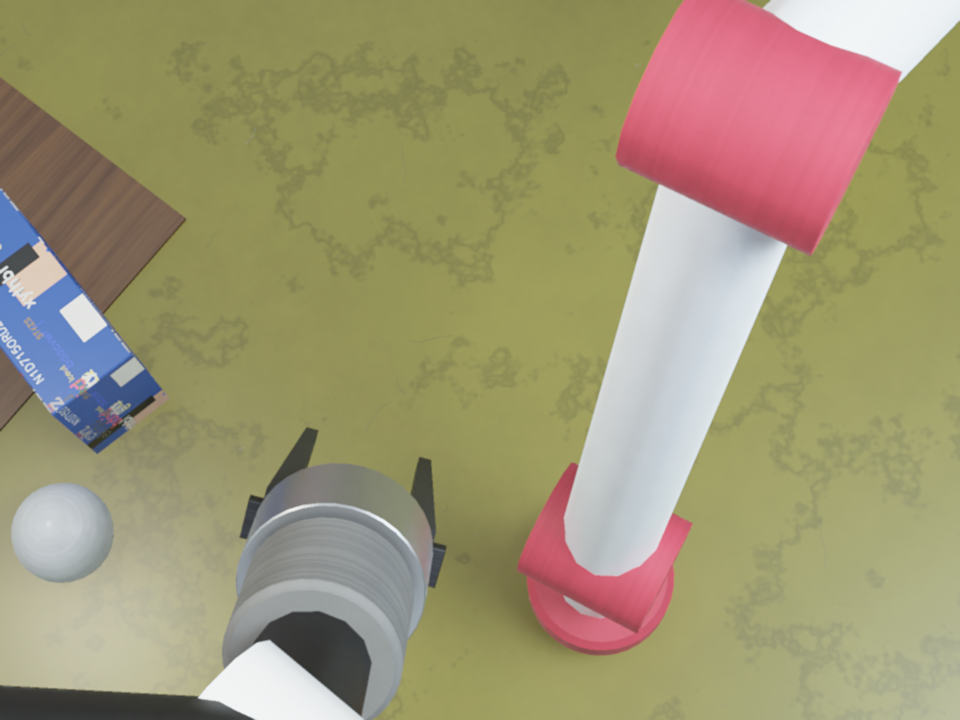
point <652, 621> camera range (m) ... 0.921
depth reading for the ball at <62, 532> (m) ... 0.928
depth to point <194, 228> (m) ... 1.035
farther from viewpoint point <525, 548> vs point <550, 281> ... point <550, 281>
point <813, 59> distance from viewpoint (m) ... 0.499
point <376, 481>/point <369, 413> closer to camera ... point <376, 481>
